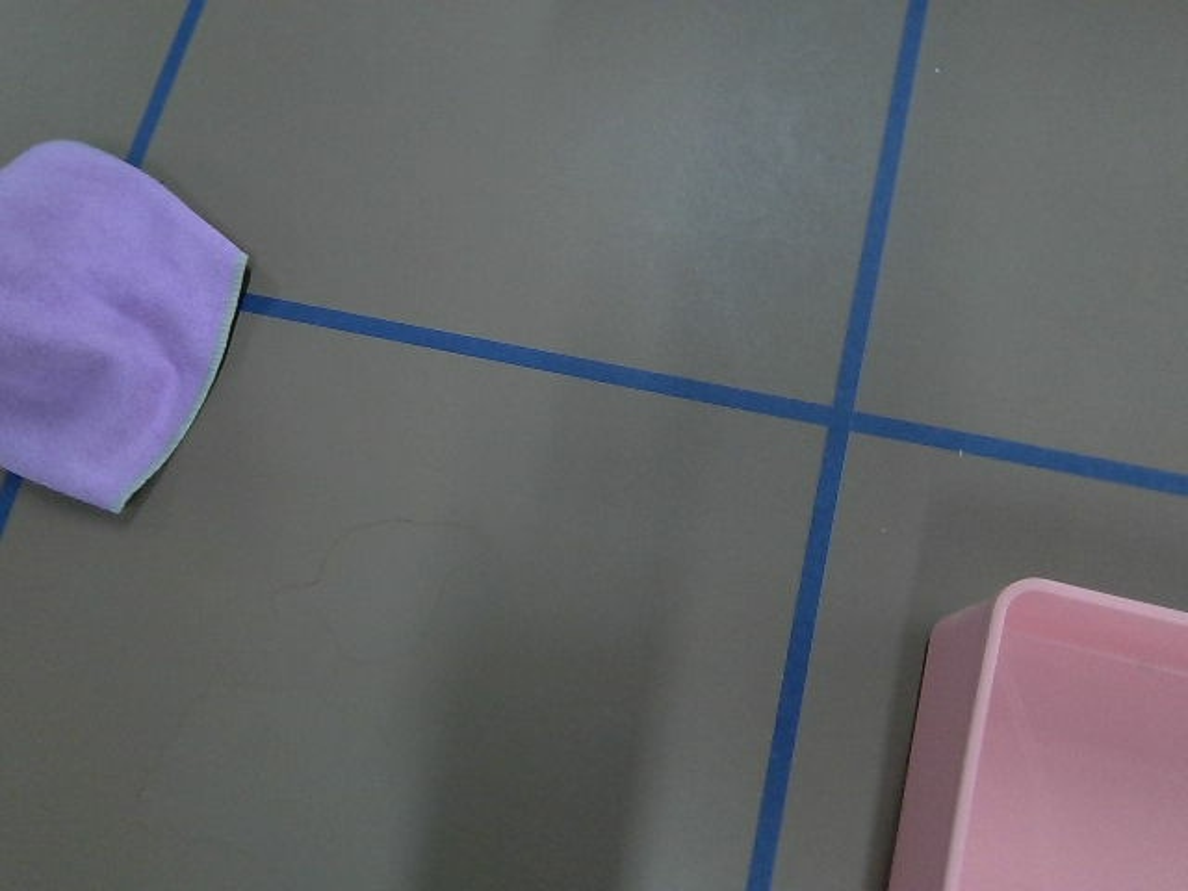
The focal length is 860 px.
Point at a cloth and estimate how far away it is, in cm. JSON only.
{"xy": [117, 283], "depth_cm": 43.1}
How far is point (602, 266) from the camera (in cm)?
44.3
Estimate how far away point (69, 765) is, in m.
0.411
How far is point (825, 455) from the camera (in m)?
0.413
